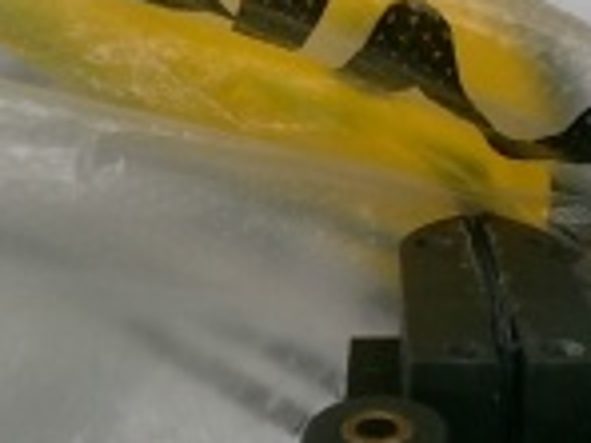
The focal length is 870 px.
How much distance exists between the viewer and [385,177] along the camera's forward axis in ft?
0.35

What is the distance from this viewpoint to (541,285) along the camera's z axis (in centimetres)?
8.6

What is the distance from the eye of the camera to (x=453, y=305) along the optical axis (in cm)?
8.3

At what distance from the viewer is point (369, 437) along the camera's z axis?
0.236 feet
